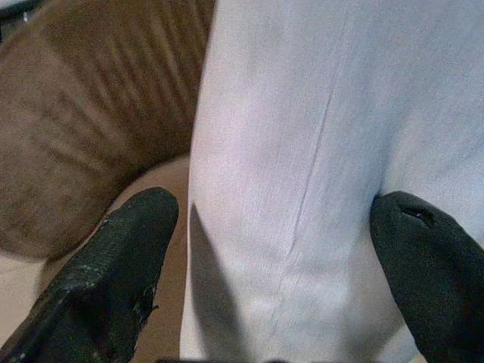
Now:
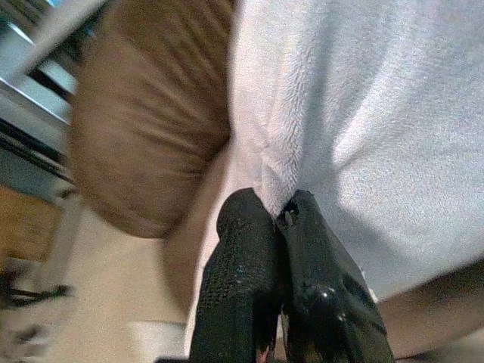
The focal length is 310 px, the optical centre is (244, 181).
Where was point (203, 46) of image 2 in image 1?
[134, 75]
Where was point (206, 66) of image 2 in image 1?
[133, 95]
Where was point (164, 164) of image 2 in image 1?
[65, 184]
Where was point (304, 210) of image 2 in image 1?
on the gripper
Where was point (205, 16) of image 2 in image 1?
[141, 47]
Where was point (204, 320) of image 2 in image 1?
on the gripper
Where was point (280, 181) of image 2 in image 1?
moved
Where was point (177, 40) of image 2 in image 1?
[107, 62]
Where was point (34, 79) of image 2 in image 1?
out of view
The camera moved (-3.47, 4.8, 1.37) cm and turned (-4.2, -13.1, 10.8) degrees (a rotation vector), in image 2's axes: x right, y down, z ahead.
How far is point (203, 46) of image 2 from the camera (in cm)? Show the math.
Match in image 1: (134, 75)
Lens distortion: small
Without the rotation = (134, 75) rotated by (4.2, 13.1, -10.8) degrees = (188, 72)
Parallax in y = 72 − 46 = 26 px
Pixels from centre = 72 − 181 = -109 px
Depth = (focal length × move down − pixels from centre × move ahead) ÷ parallax = (310 × 4.8 − (-109) × 1.37) ÷ 26 = (1488 − (-149.33)) ÷ 26 = 1637.33 ÷ 26 = 63.0 cm
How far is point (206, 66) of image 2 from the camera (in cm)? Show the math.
Match in image 1: (133, 95)
Lens distortion: small
Without the rotation = (133, 95) rotated by (4.2, 13.1, -10.8) degrees = (191, 91)
Parallax in y = 91 − 66 = 25 px
Pixels from centre = 91 − 181 = -90 px
Depth = (focal length × move down − pixels from centre × move ahead) ÷ parallax = (310 × 4.8 − (-90) × 1.37) ÷ 25 = (1488 − (-123.3)) ÷ 25 = 1611.3 ÷ 25 = 64.5 cm
